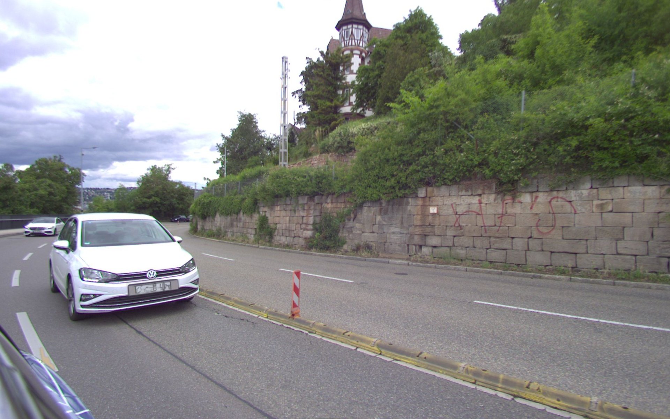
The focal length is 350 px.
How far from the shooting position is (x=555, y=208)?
844 centimetres

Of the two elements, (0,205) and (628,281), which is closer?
(628,281)

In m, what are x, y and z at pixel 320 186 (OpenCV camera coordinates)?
(-0.41, -0.91, 14.98)

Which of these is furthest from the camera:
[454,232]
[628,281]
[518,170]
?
[454,232]

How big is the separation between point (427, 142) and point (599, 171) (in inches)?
193

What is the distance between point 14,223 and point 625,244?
43726 millimetres

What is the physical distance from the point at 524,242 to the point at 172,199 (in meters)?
79.2

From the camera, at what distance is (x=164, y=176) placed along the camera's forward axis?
243 feet

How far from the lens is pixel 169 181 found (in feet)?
247

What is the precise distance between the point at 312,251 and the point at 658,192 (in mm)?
10401

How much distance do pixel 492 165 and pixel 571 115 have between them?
2148mm

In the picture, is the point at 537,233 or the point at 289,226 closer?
the point at 537,233

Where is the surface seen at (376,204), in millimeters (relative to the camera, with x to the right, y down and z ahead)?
(1628, -141, 12167)

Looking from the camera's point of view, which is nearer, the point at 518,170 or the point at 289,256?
the point at 518,170

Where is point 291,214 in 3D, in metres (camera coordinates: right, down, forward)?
(-1.72, 0.28, 15.82)

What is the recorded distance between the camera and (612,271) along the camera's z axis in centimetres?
760

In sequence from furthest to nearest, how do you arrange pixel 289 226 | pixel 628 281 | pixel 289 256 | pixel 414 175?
pixel 289 226 → pixel 289 256 → pixel 414 175 → pixel 628 281

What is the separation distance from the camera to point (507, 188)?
9142 mm

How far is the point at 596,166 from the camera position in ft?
26.3

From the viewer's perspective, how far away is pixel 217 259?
12.5 meters

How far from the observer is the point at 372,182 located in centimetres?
1224

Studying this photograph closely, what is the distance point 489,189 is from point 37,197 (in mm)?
49988

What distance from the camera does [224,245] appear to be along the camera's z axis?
19.6 m
